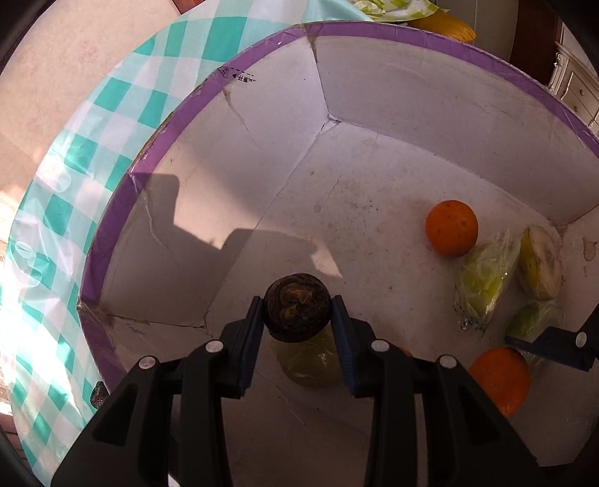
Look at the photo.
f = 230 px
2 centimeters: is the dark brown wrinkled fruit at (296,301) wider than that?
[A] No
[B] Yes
B
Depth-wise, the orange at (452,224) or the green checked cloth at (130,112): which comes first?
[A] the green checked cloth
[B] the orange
B
